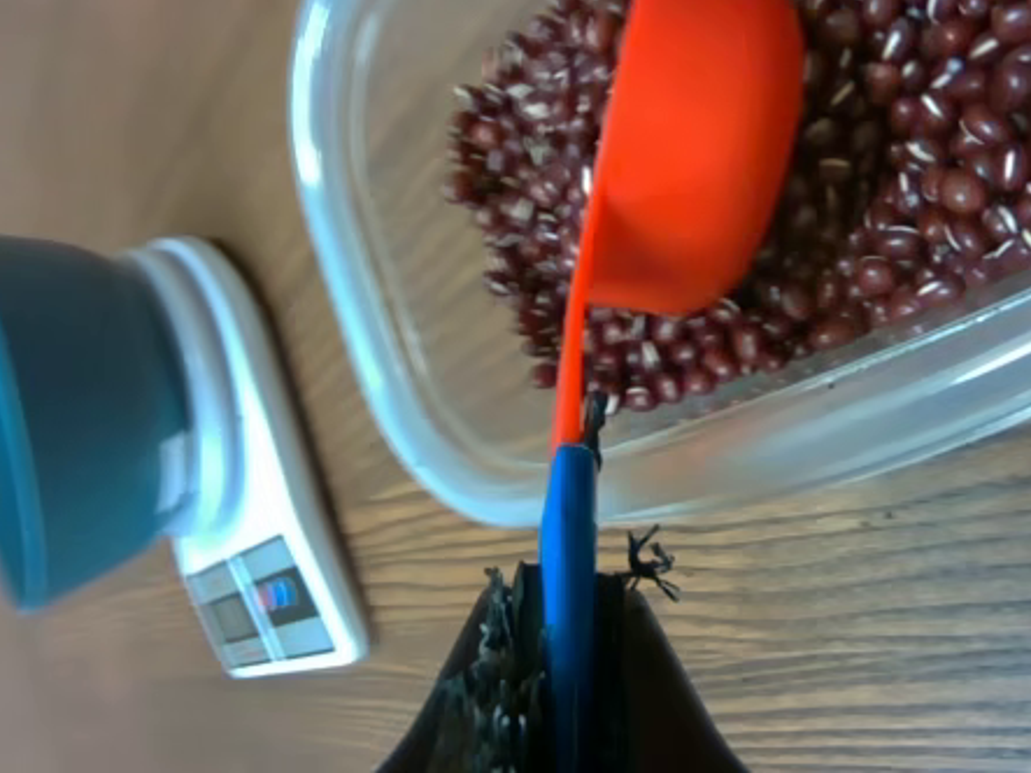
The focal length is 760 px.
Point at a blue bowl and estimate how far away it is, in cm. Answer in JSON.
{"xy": [52, 345], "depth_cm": 27.9}
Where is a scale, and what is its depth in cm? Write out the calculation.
Location: (259, 559)
Opposite edges: (152, 243), (299, 672)
Size in pixels = √((299 - 152)² + (672 - 243)²) = 453 px
Physical size ≈ 21.1 cm
Distance from the camera = focal length × physical size / size in pixels = 760 × 21.1 / 453 = 35.4 cm
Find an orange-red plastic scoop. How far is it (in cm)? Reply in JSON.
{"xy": [704, 98], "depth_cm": 11.6}
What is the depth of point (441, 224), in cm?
25.5
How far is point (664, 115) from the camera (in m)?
0.116
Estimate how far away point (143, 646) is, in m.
0.580
